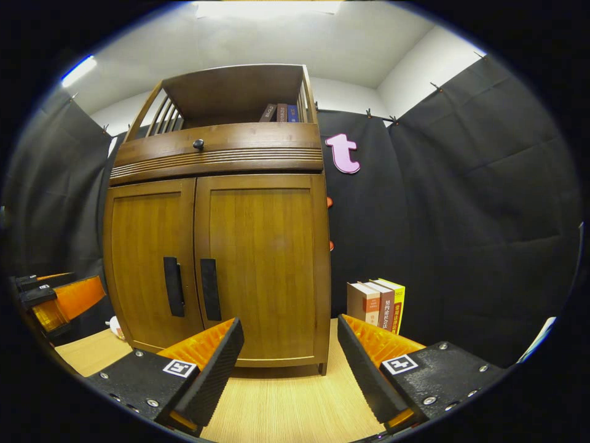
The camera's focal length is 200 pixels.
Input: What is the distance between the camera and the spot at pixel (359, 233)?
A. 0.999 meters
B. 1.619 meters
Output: A
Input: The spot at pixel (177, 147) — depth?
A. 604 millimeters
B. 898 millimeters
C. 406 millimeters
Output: C
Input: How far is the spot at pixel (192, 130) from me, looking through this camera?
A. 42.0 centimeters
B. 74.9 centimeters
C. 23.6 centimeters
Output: A
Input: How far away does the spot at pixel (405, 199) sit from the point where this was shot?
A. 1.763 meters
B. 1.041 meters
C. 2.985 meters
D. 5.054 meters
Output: B
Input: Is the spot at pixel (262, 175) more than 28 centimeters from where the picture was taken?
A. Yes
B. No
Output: A
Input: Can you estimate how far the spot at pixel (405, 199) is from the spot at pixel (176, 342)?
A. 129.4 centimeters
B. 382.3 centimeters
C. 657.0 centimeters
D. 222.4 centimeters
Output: A
